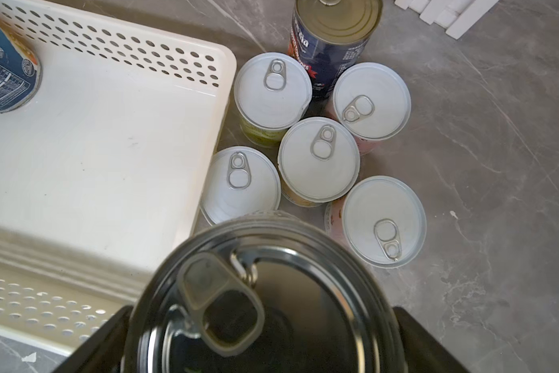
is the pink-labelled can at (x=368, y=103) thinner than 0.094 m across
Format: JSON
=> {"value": true}
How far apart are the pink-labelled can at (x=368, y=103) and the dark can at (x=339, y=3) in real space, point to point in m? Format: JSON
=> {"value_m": 0.088}
